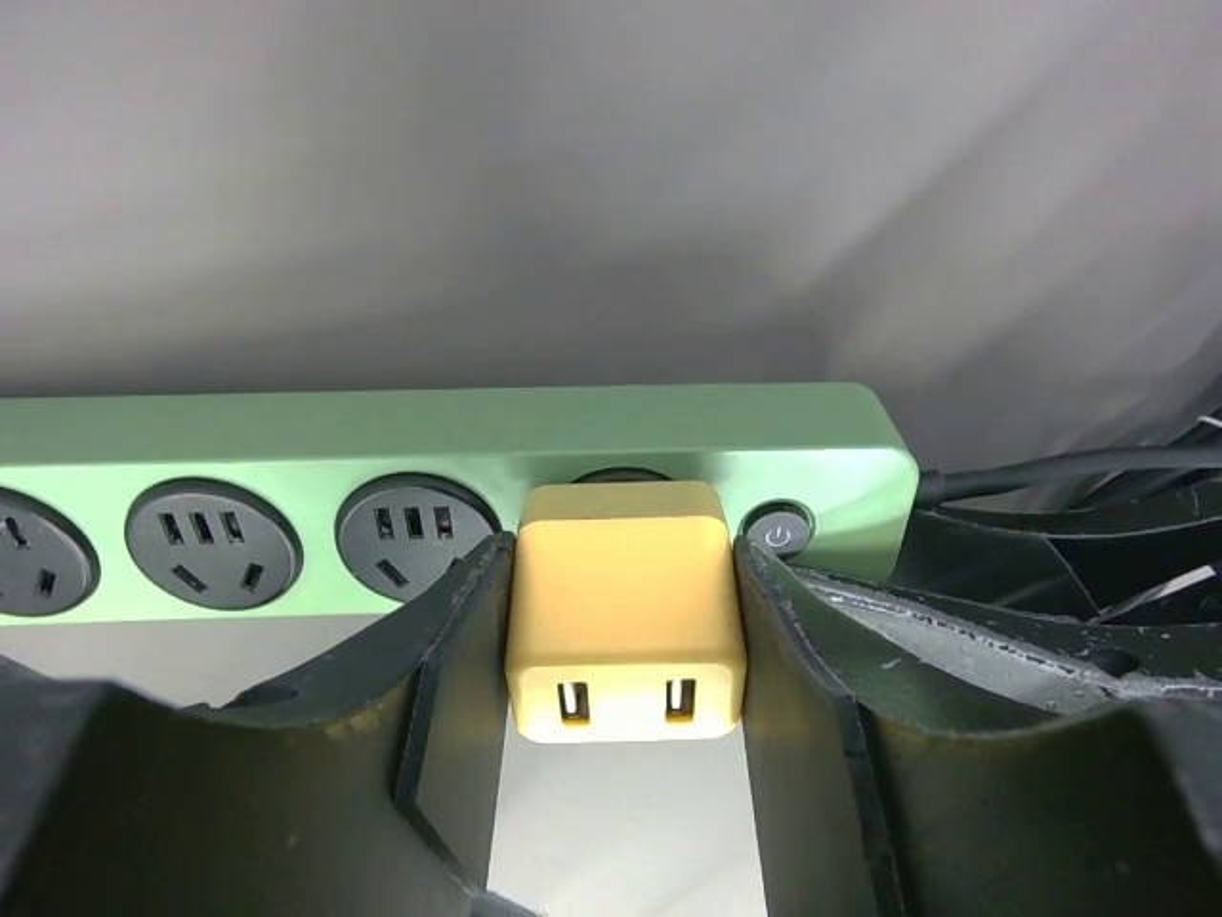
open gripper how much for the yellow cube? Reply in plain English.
3.9 centimetres or so.
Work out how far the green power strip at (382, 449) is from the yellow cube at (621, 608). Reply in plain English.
Best guess: 6.4 centimetres.
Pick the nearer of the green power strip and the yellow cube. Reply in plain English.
The yellow cube is closer.
